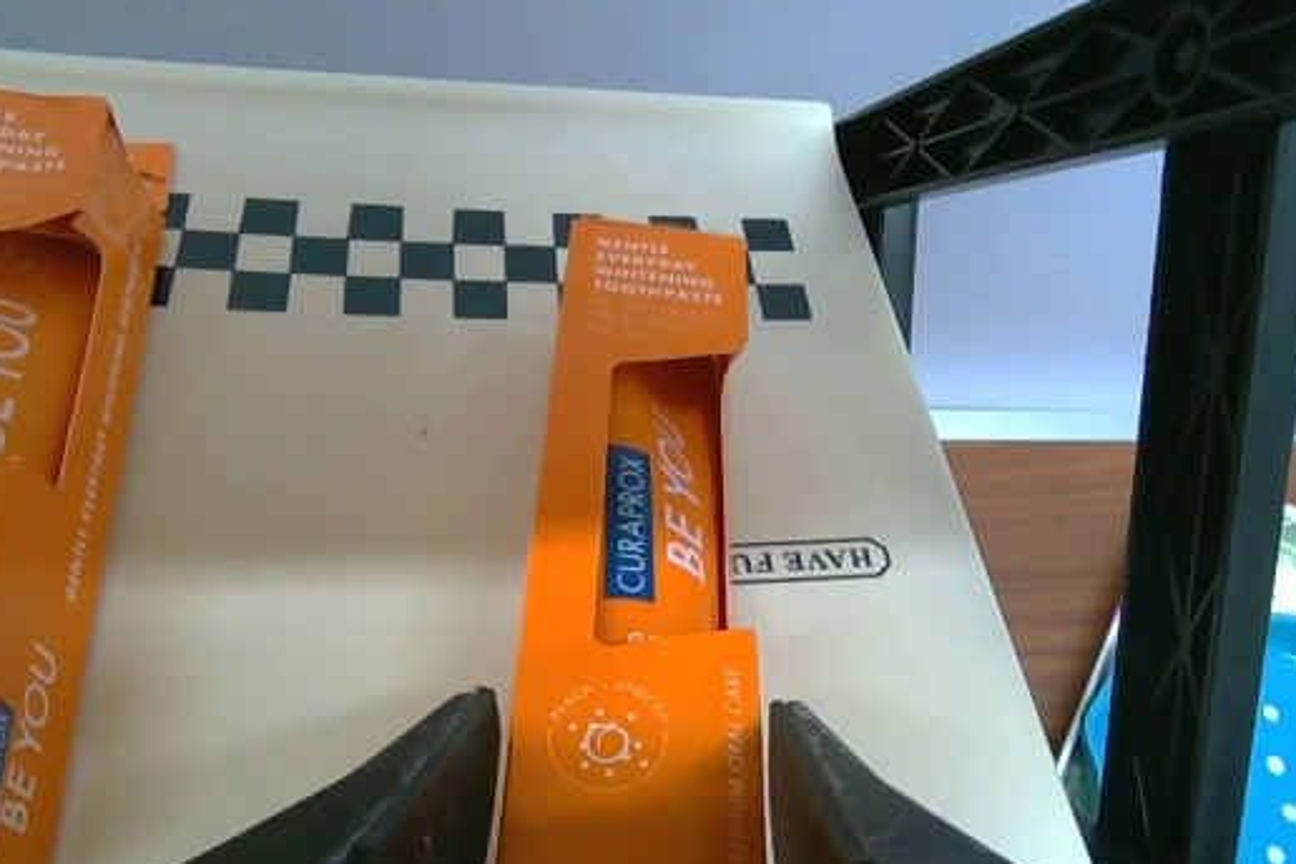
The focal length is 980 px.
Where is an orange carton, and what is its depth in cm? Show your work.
Location: (634, 779)
Endpoints: (515, 662), (756, 654)
Apparent span = √((756 − 515)² + (662 − 654)²) = 241 px
Real span ≈ 3.5 cm
Distance from the camera = focal length × real span ÷ apparent span = 980 × 3.5 ÷ 241 = 14.2 cm
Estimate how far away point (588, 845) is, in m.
0.126
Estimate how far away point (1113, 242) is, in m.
0.482
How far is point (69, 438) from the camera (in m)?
0.168
